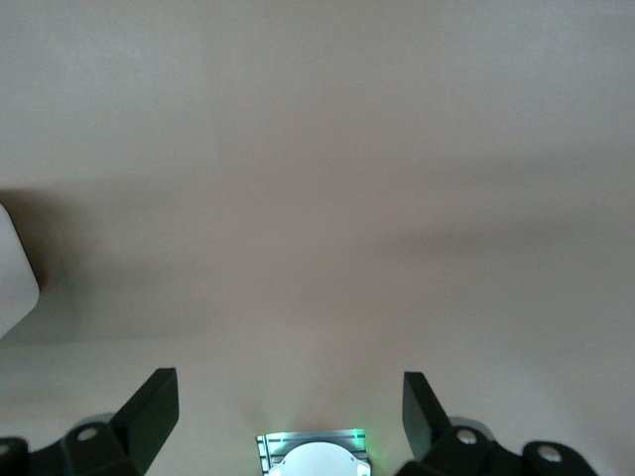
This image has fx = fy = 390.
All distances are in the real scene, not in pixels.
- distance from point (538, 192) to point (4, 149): 72.9 cm
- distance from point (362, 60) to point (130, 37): 28.4 cm
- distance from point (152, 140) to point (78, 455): 47.7 cm
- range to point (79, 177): 52.4 cm
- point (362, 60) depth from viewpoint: 47.1 cm
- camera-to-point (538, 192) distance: 53.1 cm
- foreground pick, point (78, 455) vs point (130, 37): point (78, 455)
